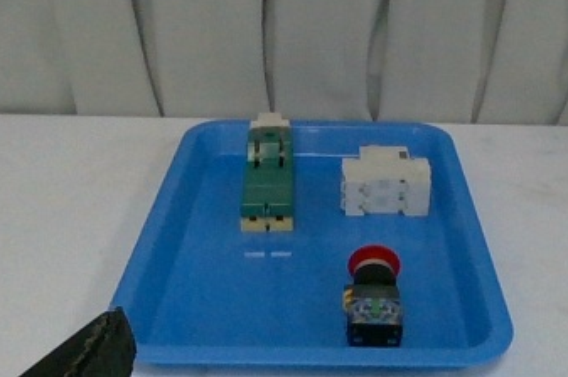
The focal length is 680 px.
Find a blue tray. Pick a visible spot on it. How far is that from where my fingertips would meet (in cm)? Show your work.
Where the fingertips would meet: pixel (392, 318), depth ≈ 10.2 cm
Blue tray: pixel (211, 293), depth ≈ 50.2 cm
Forward = object depth − fingertip depth = 50.2 − 10.2 = 40.0 cm
Right of the fingertips ≈ -10.0 cm
Down from the fingertips ≈ 6.6 cm
Straight-line distance = √(forward² + right² + down²) = √(40.0² + (-10.0)² + 6.6²) = 41.8 cm
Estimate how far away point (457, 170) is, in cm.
60.7
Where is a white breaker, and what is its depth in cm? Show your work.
Pixel: (385, 182)
Opposite edges: (342, 180), (430, 180)
Size in pixels = 430 − 342 = 88 px
Physical size ≈ 7.5 cm
Distance from the camera = focal length × physical size ÷ size in pixels = 680 × 7.5 ÷ 88 = 58.0 cm
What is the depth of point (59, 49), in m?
0.701
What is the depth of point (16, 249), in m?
0.546
